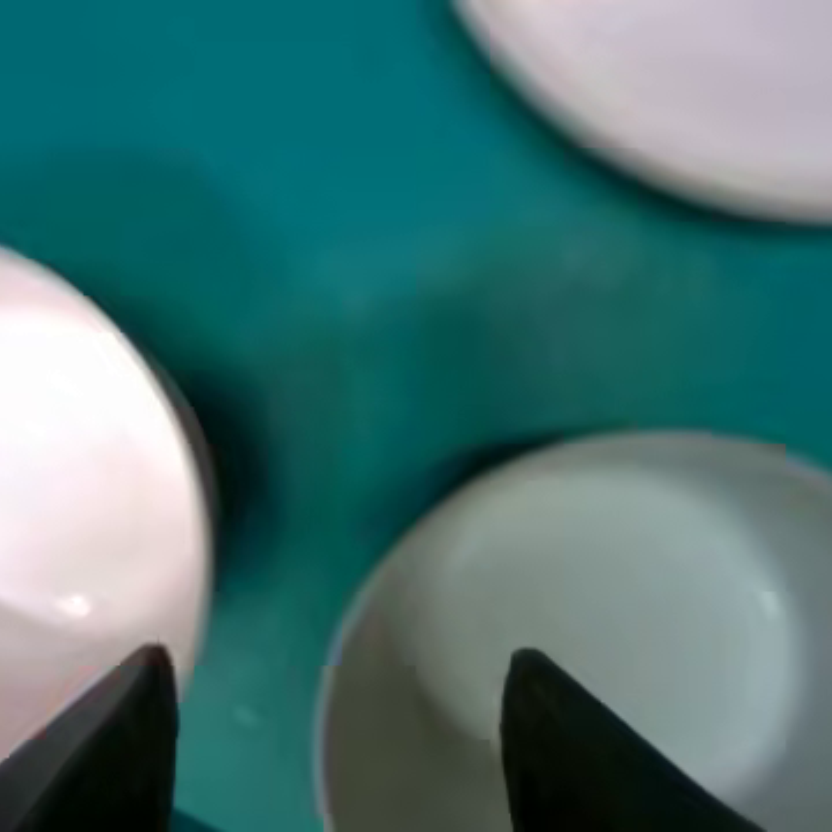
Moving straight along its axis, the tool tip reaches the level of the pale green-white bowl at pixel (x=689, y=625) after 2.5 in.
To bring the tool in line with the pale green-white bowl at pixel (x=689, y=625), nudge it right.
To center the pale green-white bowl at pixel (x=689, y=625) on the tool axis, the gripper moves 3.2 in to the right and 1.7 in down.
